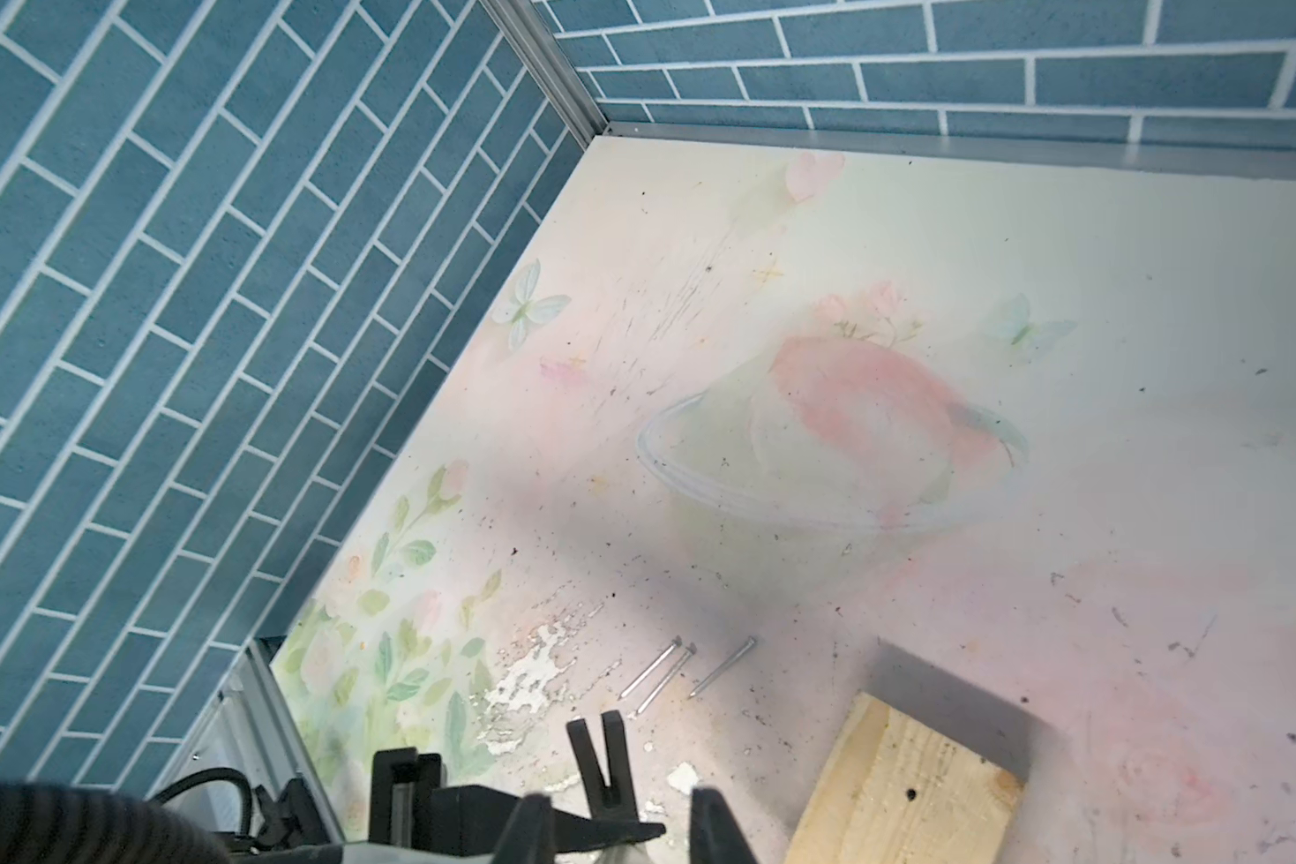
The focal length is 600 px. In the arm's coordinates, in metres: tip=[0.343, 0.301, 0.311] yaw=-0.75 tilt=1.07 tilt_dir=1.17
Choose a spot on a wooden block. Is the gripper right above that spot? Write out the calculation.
Wooden block: pixel (912, 804)
Spot straight below the gripper: (898, 832)
Gap right in the picture ≈ 0.009 m
Gap up in the picture ≈ 0.011 m
Picture right, in the arm's axes = (cos(yaw), sin(yaw)) = (cos(-0.75), sin(-0.75)) = (0.732, -0.682)
Picture up, in the arm's axes = (-sin(yaw), cos(yaw)) = (0.682, 0.732)
Move = gap right × picture right + gap up × picture up = 0.009 × (0.732, -0.682) + 0.011 × (0.682, 0.732) = (0.014, 0.002) m
Target = tip + move = (0.343, 0.301) + (0.014, 0.002) = (0.357, 0.303) m
Length of the move = √(0.014² + 0.002²) = 0.014 m
Lined up (within 0.02 m)? 0.014 < 0.02, so yes
